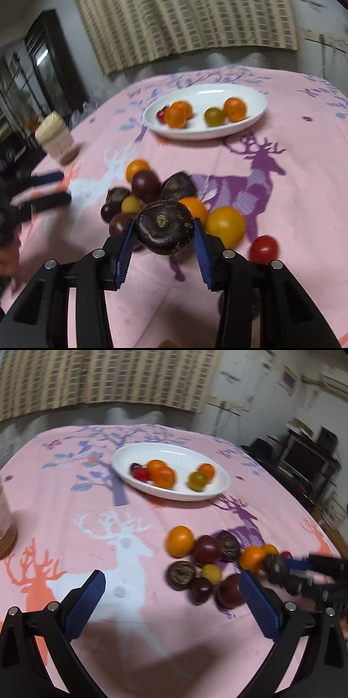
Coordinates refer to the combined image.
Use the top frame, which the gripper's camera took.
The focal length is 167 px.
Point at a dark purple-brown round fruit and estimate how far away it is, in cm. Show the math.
Pixel: (163, 231)
Endpoints: (134, 227), (193, 227)
Span in the image = 193 - 134 = 59 px
Actual span: about 4.0 cm
Distance from the camera = focal length * actual span / span in the image = 167 * 4.0 / 59 = 11.3 cm
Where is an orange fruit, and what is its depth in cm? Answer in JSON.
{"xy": [226, 226], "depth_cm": 12.6}
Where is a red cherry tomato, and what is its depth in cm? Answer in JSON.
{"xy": [263, 249], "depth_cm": 10.4}
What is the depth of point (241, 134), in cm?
24.2
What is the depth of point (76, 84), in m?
1.25
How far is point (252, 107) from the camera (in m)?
0.27
